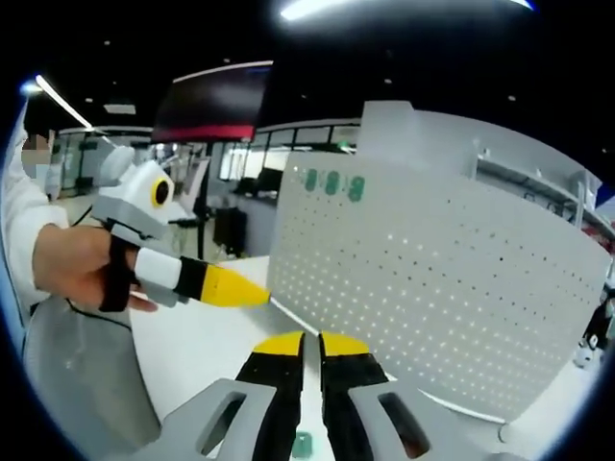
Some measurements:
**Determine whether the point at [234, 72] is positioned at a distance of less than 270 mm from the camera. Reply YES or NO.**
NO

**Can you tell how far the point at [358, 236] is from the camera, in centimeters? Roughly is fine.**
34 cm

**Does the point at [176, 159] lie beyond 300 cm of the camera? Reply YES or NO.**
YES

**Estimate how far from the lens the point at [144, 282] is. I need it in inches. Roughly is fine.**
4 in

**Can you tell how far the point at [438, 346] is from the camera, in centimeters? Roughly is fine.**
25 cm

